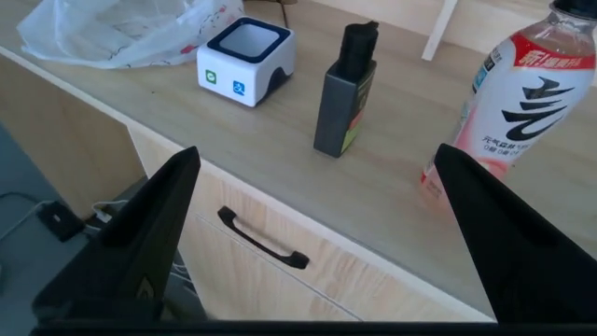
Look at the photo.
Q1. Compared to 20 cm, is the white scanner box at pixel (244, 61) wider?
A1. no

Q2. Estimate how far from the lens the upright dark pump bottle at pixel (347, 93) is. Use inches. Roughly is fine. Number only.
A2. 11

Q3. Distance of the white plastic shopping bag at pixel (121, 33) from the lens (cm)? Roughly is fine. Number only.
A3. 51

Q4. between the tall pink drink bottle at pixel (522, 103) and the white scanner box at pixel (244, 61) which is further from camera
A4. white scanner box

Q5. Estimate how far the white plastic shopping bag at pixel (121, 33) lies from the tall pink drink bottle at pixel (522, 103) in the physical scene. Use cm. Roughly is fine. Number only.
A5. 57

